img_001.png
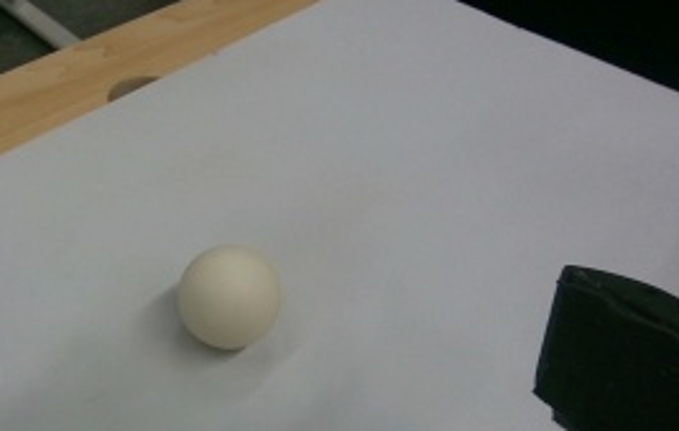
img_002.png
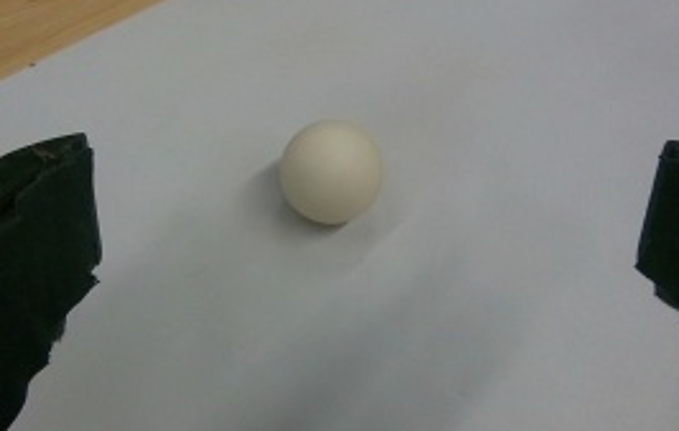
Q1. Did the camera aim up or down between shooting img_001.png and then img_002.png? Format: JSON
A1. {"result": "down"}

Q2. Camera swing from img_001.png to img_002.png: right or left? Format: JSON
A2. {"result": "left"}

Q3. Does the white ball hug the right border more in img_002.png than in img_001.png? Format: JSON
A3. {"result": "yes"}

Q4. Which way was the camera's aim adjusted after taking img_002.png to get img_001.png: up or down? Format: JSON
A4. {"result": "up"}

